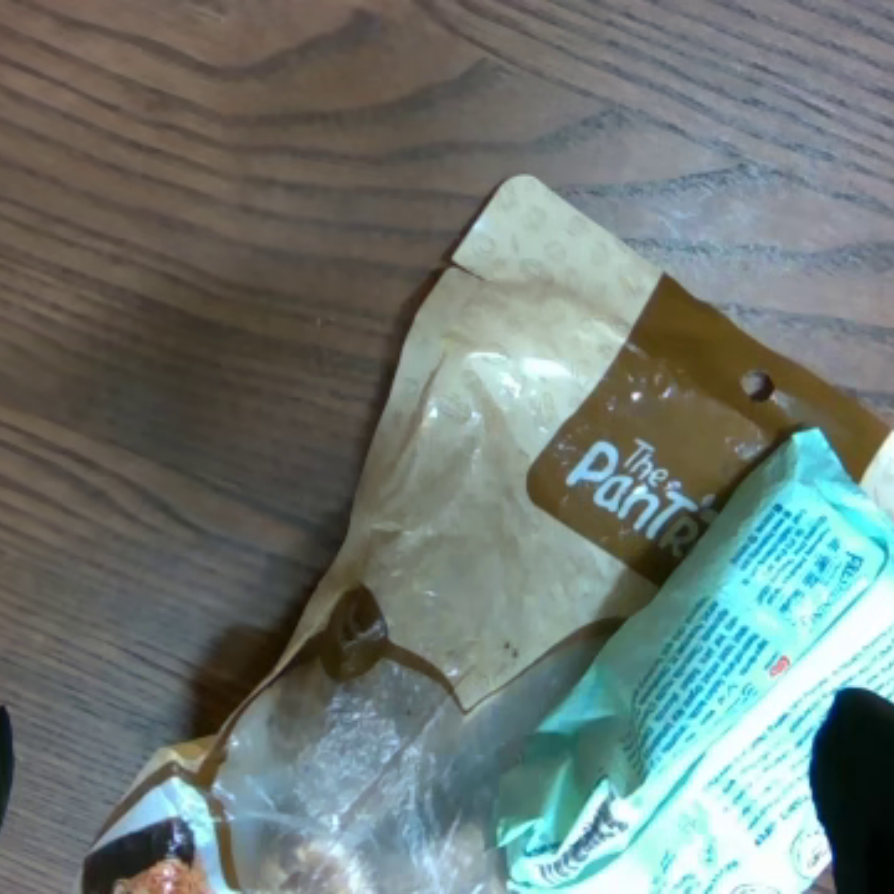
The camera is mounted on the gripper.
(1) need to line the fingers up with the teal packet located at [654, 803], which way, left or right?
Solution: right
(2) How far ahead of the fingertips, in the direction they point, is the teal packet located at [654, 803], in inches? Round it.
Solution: 2 in
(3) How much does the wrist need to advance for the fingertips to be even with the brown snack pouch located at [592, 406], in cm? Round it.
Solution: 10 cm
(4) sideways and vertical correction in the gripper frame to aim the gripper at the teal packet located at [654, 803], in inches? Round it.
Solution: right 2 in, then down 3 in
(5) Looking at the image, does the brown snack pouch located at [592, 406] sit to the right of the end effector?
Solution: yes
